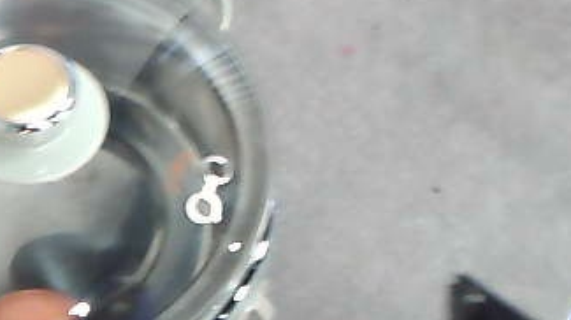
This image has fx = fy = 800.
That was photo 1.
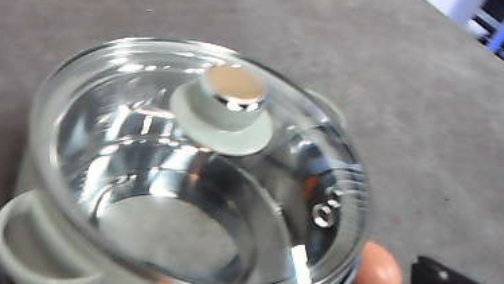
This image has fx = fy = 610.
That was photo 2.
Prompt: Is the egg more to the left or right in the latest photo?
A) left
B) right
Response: B) right

